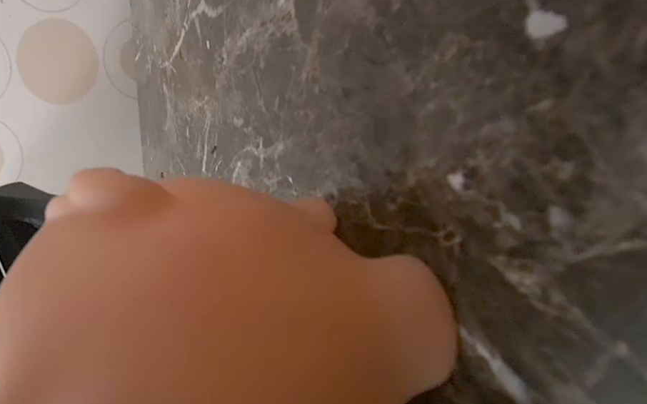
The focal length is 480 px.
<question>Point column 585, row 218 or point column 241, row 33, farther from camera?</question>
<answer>point column 241, row 33</answer>
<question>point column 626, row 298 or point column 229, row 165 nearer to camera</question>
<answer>point column 626, row 298</answer>
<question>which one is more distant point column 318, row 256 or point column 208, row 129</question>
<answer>point column 208, row 129</answer>
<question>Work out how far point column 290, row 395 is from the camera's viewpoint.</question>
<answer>about 0.090m</answer>
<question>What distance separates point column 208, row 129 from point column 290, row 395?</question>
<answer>about 0.211m</answer>
